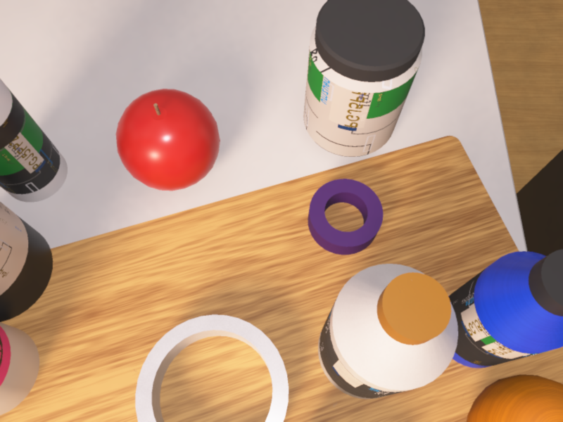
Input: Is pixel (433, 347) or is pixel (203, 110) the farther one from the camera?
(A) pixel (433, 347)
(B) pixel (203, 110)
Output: B
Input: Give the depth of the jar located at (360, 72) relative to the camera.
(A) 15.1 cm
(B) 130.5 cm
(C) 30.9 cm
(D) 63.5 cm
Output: C
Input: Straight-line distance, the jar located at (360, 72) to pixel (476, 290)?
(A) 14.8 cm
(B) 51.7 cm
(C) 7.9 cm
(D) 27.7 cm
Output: A
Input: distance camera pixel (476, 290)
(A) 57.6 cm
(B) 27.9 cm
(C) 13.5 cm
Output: B
